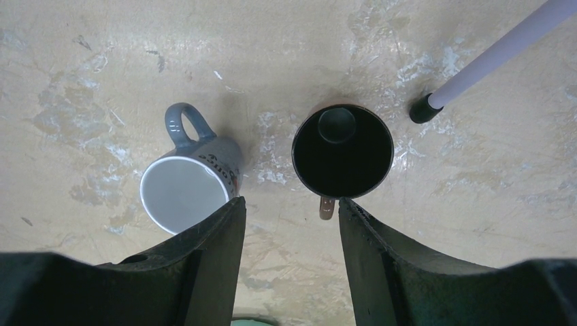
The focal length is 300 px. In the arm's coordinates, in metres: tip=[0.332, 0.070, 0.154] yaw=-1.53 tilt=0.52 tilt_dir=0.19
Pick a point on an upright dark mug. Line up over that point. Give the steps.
Upright dark mug: at (341, 151)
Spot straight below the gripper: (298, 181)
Gap right in the picture ≈ 0.035 m
Gap up in the picture ≈ 0.004 m
Picture right, in the arm's axes = (cos(yaw), sin(yaw)) = (cos(-1.53), sin(-1.53)) = (0.041, -0.999)
Picture up, in the arm's axes = (-sin(yaw), cos(yaw)) = (0.999, 0.041)
Move = gap right × picture right + gap up × picture up = 0.035 × (0.041, -0.999) + 0.004 × (0.999, 0.041) = (0.005, -0.035) m
Target = tip + move = (0.332, 0.070) + (0.005, -0.035) = (0.337, 0.035) m
Distance to move = √(0.005² + (-0.035)²) = 0.035 m
Lined up before moving (within 0.02 m)? 0.035 ≥ 0.02, so no
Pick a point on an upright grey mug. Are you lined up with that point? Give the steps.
Upright grey mug: at (187, 183)
Spot straight below the gripper: (298, 181)
Gap right in the picture ≈ -0.081 m
Gap up in the picture ≈ -0.006 m
Picture right, in the arm's axes = (cos(yaw), sin(yaw)) = (cos(-1.53), sin(-1.53)) = (0.041, -0.999)
Picture up, in the arm's axes = (-sin(yaw), cos(yaw)) = (0.999, 0.041)
Move = gap right × picture right + gap up × picture up = -0.081 × (0.041, -0.999) + (-0.006) × (0.999, 0.041) = (-0.009, 0.081) m
Target = tip + move = (0.332, 0.070) + (-0.009, 0.081) = (0.323, 0.151) m
Distance to move = √((-0.009)² + 0.081²) = 0.081 m
Lined up (within 0.02 m)? 0.081 ≥ 0.02, so no
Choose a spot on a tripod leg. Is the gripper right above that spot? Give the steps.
Tripod leg: at (476, 61)
Spot straight below the gripper: (298, 181)
Gap right in the picture ≈ 0.114 m
Gap up in the picture ≈ 0.078 m
Picture right, in the arm's axes = (cos(yaw), sin(yaw)) = (cos(-1.53), sin(-1.53)) = (0.041, -0.999)
Picture up, in the arm's axes = (-sin(yaw), cos(yaw)) = (0.999, 0.041)
Move = gap right × picture right + gap up × picture up = 0.114 × (0.041, -0.999) + 0.078 × (0.999, 0.041) = (0.083, -0.111) m
Target = tip + move = (0.332, 0.070) + (0.083, -0.111) = (0.415, -0.041) m
Distance to move = √(0.083² + (-0.111)²) = 0.139 m
Lined up (within 0.02 m)? 0.139 ≥ 0.02, so no
